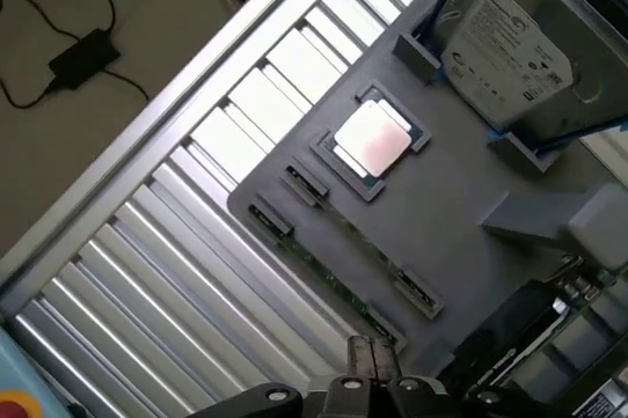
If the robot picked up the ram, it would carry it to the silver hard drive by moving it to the right in the frame.
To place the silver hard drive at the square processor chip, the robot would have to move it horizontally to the left in the image.
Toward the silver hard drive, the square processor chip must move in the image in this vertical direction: up.
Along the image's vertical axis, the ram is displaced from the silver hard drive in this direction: down.
